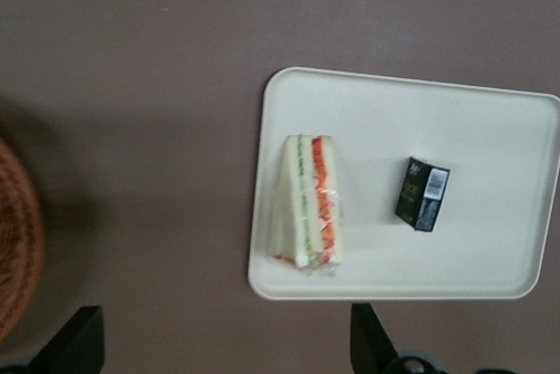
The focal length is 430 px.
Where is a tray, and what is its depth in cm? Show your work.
Pixel: (486, 121)
Edges: (398, 299), (418, 81)
Apparent span = sqrt((418 - 398)^2 + (299 - 81)^2) = 219 px
Real span: about 26.7 cm
Depth = focal length * real span / apparent span = 430 * 26.7 / 219 = 52.4 cm
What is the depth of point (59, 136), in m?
0.438
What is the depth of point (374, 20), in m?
0.478
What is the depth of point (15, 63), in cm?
42.1
